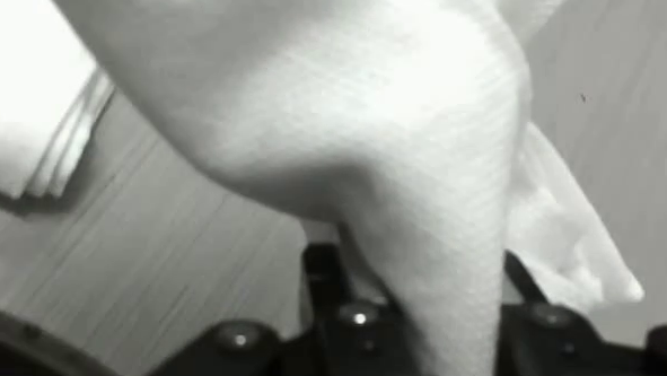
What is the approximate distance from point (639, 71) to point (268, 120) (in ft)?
1.02

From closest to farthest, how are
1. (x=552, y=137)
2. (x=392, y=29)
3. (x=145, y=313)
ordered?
(x=392, y=29) < (x=145, y=313) < (x=552, y=137)

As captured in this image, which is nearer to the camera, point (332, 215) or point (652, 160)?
point (332, 215)

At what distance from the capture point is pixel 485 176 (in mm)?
132

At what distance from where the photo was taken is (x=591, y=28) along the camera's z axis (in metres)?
0.40

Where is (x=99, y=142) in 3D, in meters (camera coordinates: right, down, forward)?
(-0.081, -0.016, 0.280)

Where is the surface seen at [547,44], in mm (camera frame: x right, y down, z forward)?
(95, -64, 382)

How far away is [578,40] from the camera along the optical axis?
0.39 m

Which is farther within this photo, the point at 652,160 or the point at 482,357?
the point at 652,160

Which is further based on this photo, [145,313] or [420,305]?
[145,313]

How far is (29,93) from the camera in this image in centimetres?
25.5

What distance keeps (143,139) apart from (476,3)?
0.584 ft

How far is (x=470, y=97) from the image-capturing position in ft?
0.43

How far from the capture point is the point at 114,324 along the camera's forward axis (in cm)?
26.4

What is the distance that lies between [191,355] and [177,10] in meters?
0.06

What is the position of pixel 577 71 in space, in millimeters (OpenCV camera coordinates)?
(108, -52, 385)

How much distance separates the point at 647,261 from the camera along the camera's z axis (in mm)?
370

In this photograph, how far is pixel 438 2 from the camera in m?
0.13

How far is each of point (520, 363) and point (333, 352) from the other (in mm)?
27

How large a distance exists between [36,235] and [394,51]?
0.17m

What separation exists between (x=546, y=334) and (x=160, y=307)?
0.17 metres

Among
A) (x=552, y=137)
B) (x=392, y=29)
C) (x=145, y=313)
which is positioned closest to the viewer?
(x=392, y=29)

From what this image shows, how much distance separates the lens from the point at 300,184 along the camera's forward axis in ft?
0.45
